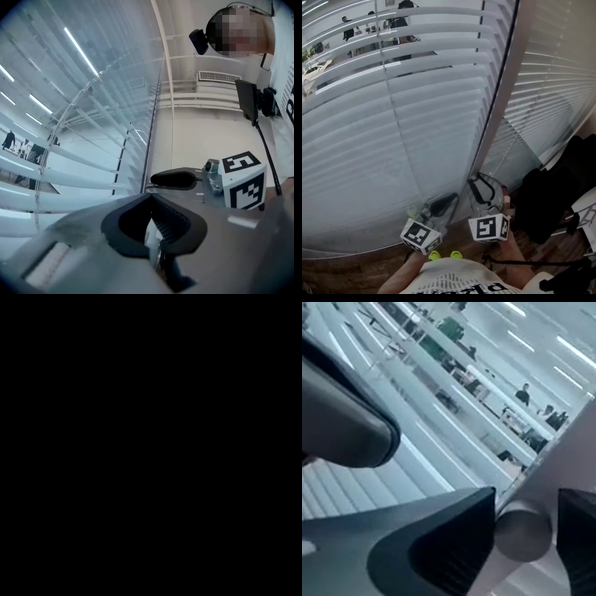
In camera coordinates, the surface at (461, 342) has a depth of 15.8 centimeters.
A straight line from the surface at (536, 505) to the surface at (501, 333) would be 12.3 centimeters long.
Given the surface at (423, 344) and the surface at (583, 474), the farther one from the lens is the surface at (423, 344).
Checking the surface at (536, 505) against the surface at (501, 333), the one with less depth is the surface at (536, 505).
